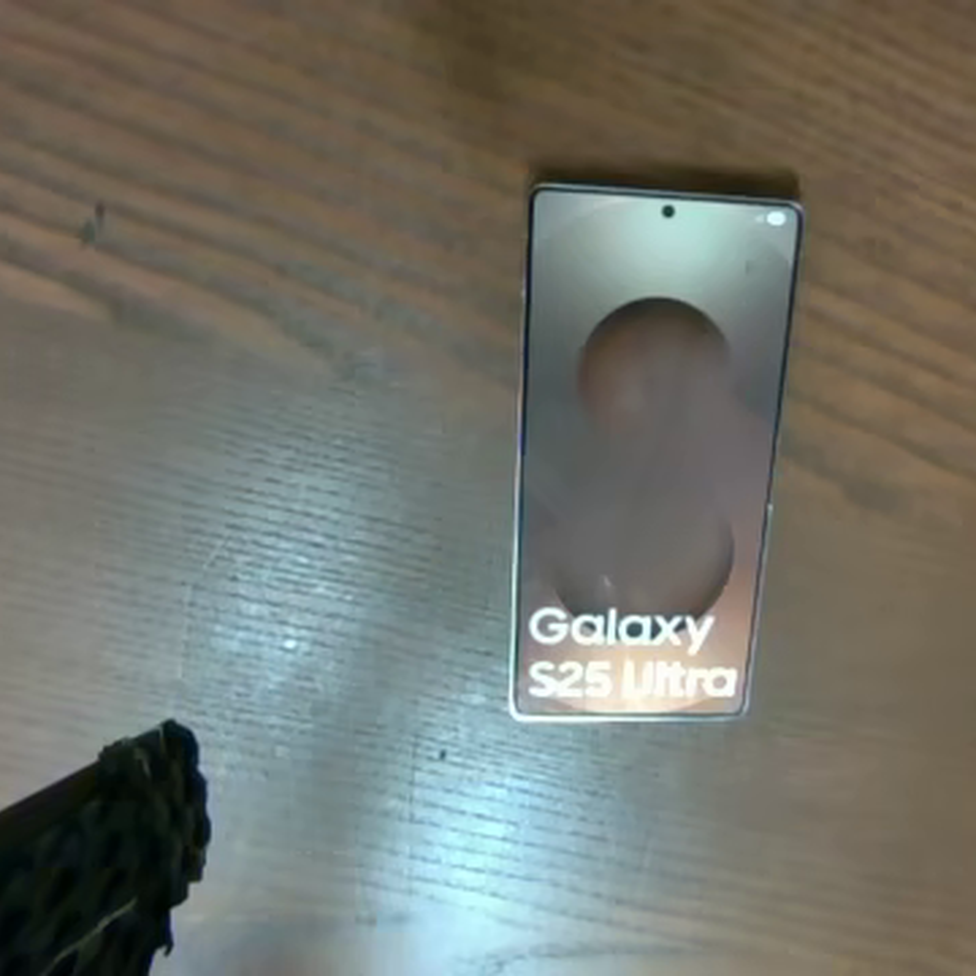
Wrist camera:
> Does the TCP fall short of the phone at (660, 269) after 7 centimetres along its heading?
yep
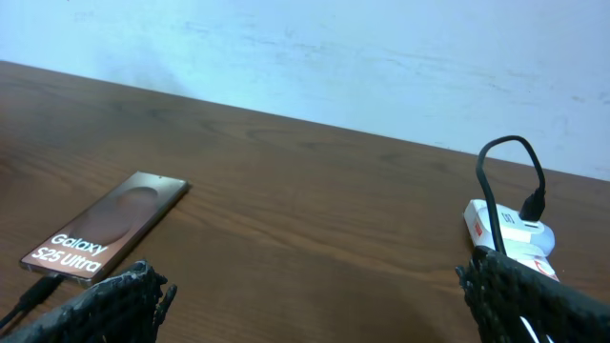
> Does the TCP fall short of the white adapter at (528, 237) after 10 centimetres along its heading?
yep
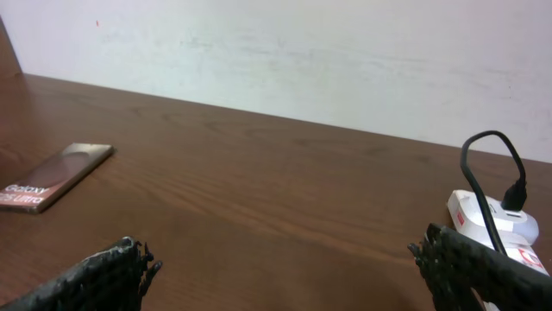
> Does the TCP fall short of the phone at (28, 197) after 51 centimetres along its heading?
nope
